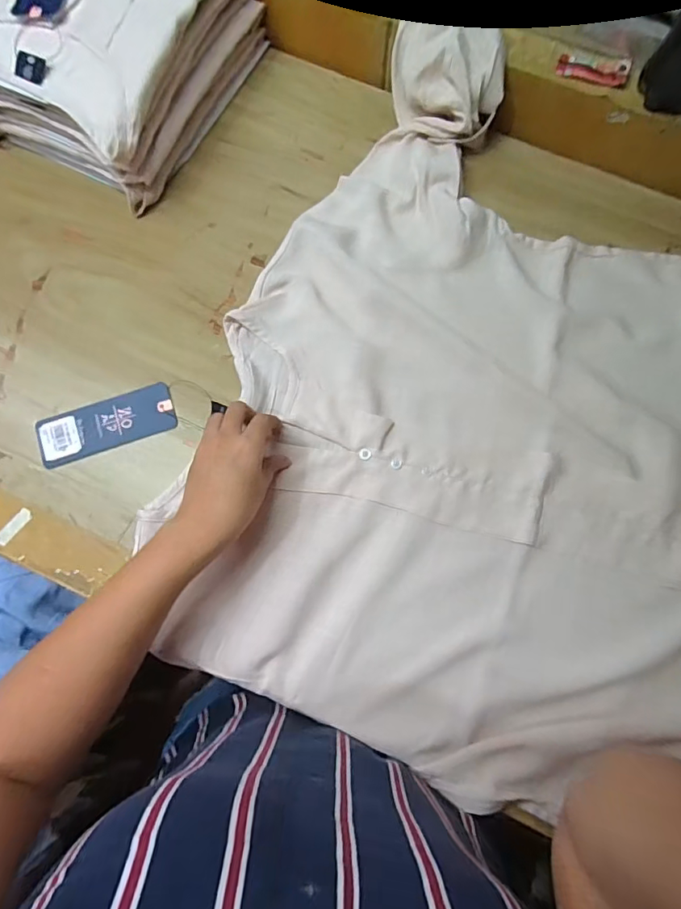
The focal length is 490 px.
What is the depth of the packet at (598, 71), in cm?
47.2
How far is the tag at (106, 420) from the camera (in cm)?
43.5
